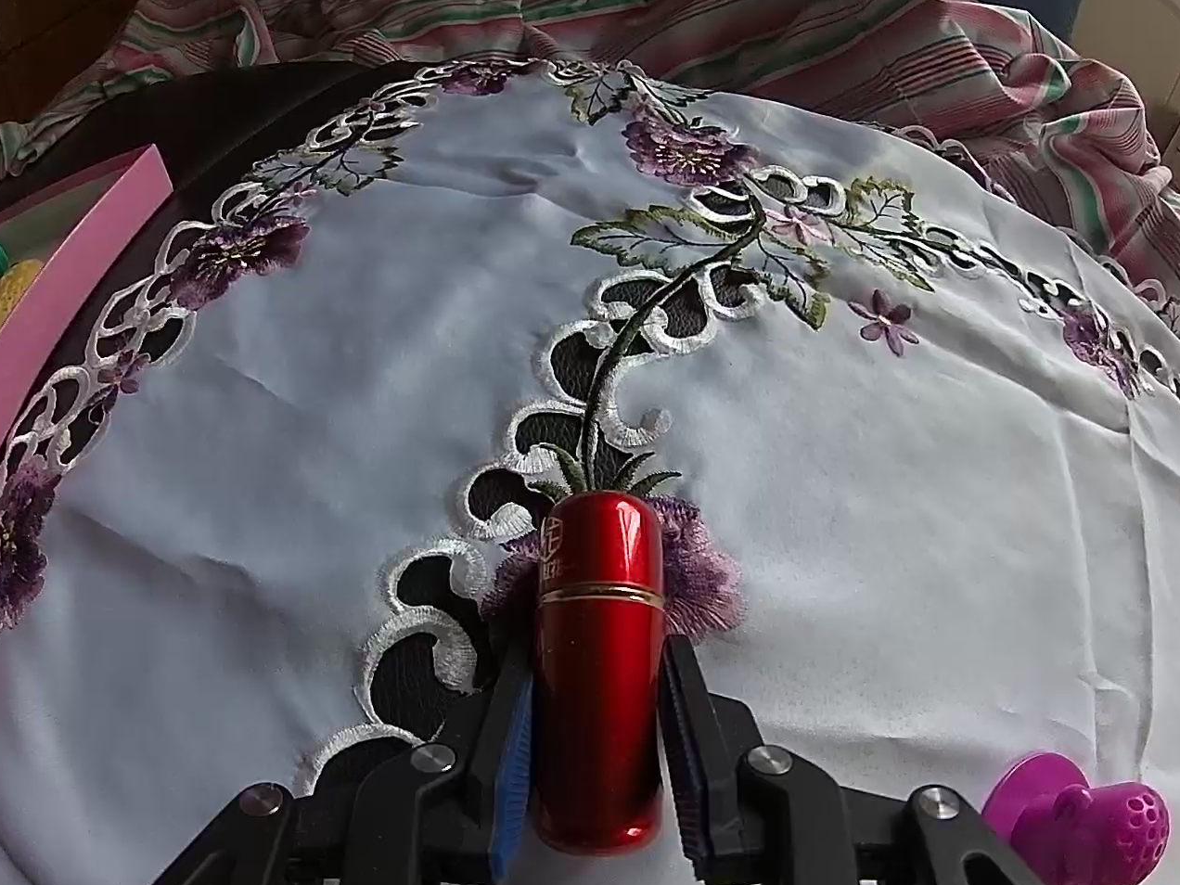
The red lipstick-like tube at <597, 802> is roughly 2.3 centimetres across.
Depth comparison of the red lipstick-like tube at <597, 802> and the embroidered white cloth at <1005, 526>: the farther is the embroidered white cloth.
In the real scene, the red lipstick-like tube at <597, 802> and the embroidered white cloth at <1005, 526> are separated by 14.8 centimetres, point to point.
